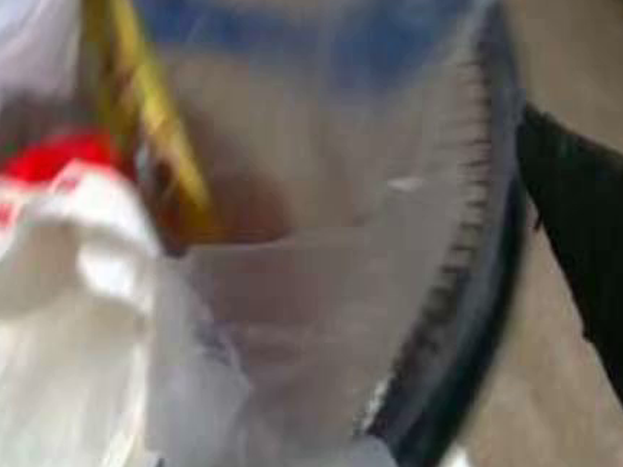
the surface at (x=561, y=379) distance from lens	70.2 cm
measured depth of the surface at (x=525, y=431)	64.7 cm
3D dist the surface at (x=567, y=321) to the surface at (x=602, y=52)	51.9 cm
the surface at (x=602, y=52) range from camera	114.5 cm
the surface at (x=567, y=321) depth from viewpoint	74.5 cm
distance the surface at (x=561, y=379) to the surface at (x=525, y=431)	7.6 cm
